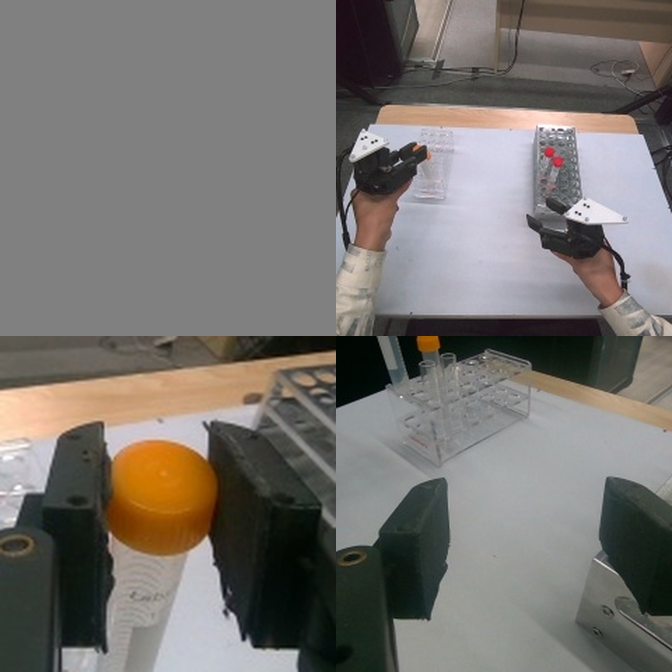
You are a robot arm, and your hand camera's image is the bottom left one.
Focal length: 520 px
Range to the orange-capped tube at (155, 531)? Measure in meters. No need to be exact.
Approximately 0.10 meters.
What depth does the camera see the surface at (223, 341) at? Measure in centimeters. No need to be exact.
196 centimeters.
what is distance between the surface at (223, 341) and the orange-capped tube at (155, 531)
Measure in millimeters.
About 1971 millimeters, straight-line.
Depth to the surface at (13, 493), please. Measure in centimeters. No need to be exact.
About 26 centimeters from the camera.
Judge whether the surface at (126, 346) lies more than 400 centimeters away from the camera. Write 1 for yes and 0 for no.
0
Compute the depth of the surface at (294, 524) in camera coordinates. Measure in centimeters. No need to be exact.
Roughly 8 centimeters from the viewpoint.
